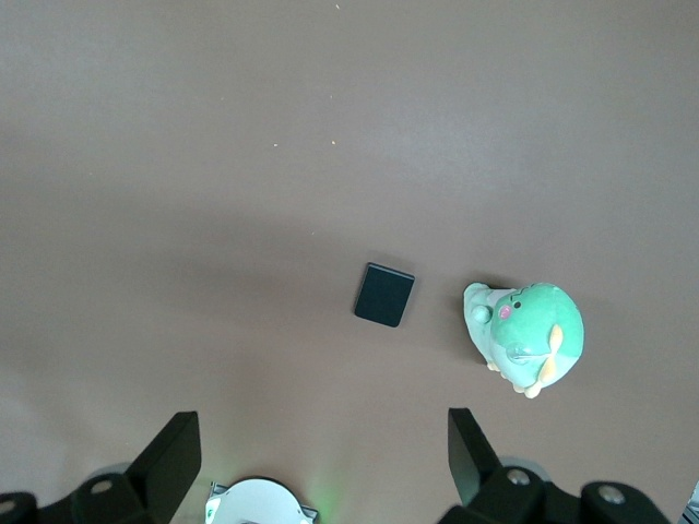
From the lens, the point at x=287, y=297 is about 25.6 inches away.
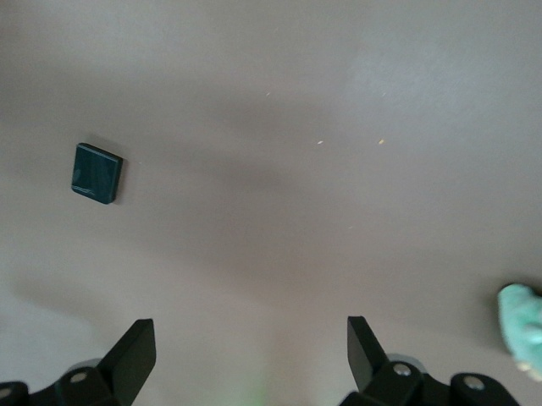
From the lens, the point at x=63, y=216 is about 23.0 inches away.
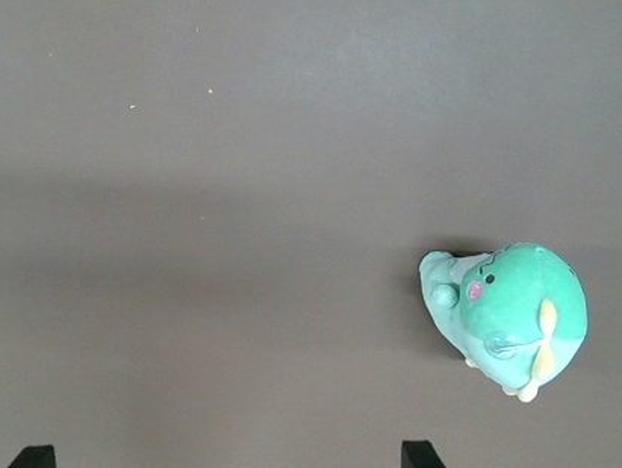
From the lens, the point at x=541, y=230 is about 25.4 inches away.
